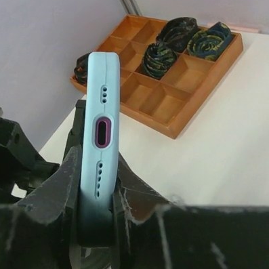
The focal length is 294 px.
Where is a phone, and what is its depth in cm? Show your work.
Pixel: (102, 133)
Edges: (94, 245), (106, 52)
Size in the image = √((106 - 94)² + (245 - 52)²) = 193 px
Physical size ≈ 6.9 cm
Depth = focal length × physical size / size in the image = 294 × 6.9 / 193 = 10.5 cm
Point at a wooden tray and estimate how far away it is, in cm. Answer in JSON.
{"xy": [166, 86], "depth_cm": 63.6}
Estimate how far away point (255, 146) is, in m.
0.514
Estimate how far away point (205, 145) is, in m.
0.559
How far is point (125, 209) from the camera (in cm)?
7.3
